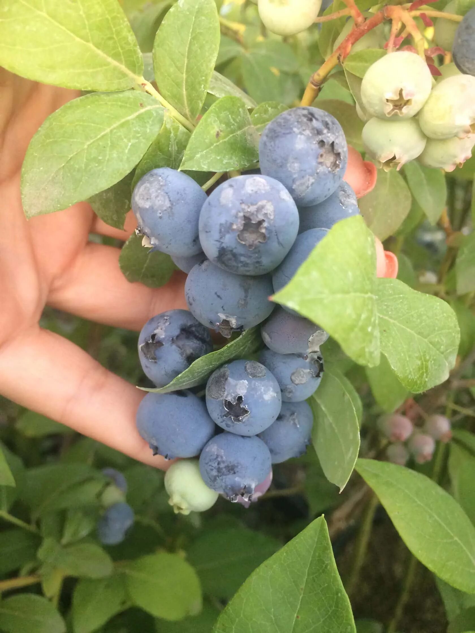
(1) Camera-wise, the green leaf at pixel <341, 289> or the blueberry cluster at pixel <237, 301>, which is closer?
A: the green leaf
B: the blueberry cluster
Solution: A: the green leaf
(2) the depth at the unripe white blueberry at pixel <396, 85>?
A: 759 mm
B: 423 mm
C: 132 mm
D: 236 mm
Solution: C: 132 mm
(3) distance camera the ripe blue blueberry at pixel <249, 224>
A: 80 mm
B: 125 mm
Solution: B: 125 mm
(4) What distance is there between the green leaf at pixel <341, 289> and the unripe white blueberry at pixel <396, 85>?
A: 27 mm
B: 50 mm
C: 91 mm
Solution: B: 50 mm
